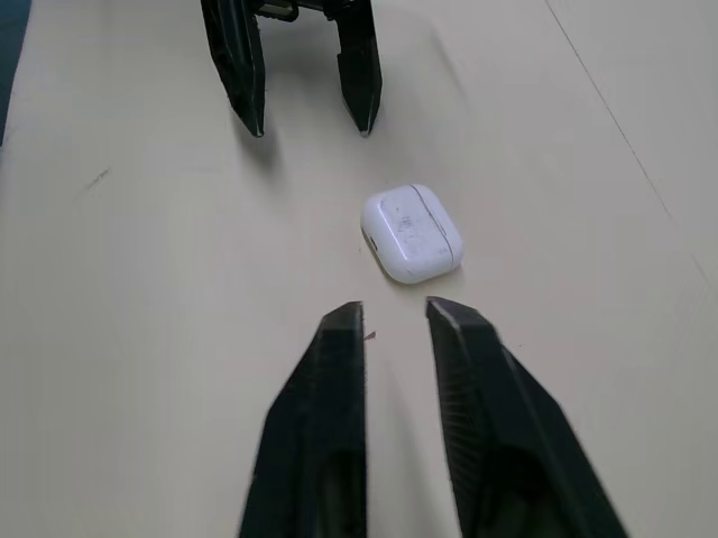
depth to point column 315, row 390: 6.7 cm
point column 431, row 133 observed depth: 26.2 cm
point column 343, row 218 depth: 22.1 cm
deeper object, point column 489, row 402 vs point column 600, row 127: Point column 600, row 127
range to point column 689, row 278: 25.3 cm
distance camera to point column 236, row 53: 19.0 cm
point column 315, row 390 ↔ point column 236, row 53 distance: 17.4 cm
